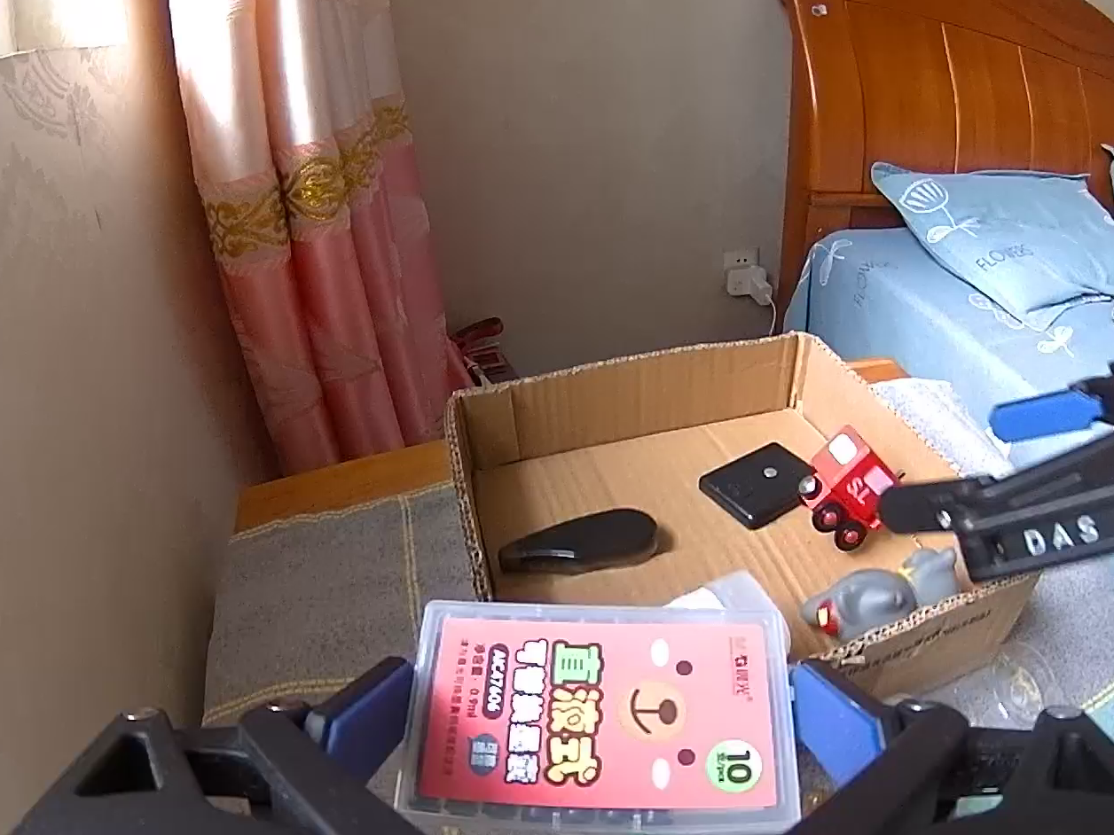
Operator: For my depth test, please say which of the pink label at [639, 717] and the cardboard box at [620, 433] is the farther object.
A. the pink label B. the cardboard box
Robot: B
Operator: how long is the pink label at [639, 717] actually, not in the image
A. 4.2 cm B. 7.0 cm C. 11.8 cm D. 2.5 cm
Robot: B
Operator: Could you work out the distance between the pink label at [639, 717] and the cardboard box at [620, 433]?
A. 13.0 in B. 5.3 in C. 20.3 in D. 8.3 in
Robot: A
